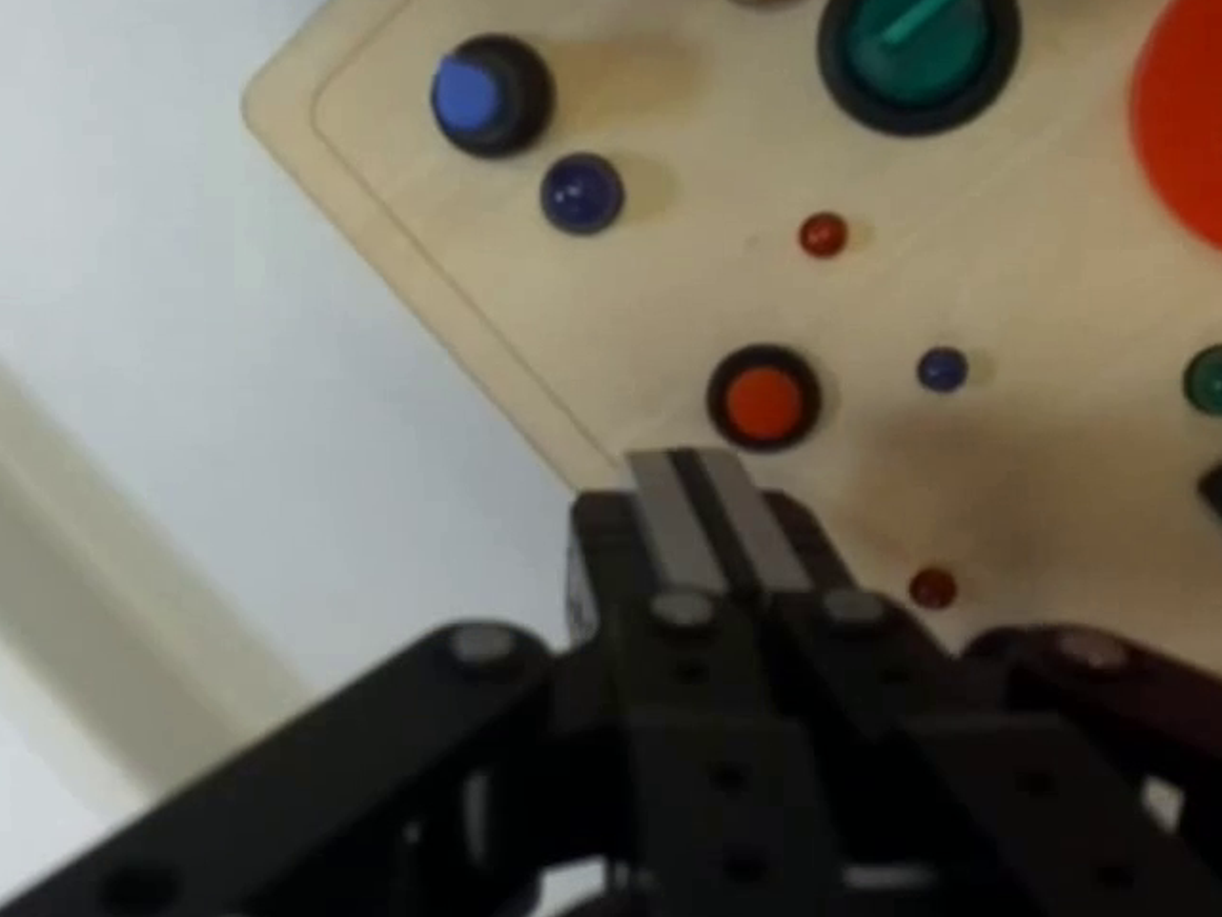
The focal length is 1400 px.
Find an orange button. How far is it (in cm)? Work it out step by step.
Location: (763, 399)
Endpoints: (708, 398), (820, 398)
Apparent span = 820 - 708 = 112 px
True span ≈ 1.4 cm
Depth = focal length · true span / apparent span = 1400 · 1.4 / 112 = 17.5 cm
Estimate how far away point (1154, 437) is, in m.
0.172
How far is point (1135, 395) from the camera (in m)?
0.171
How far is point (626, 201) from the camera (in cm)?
18.1
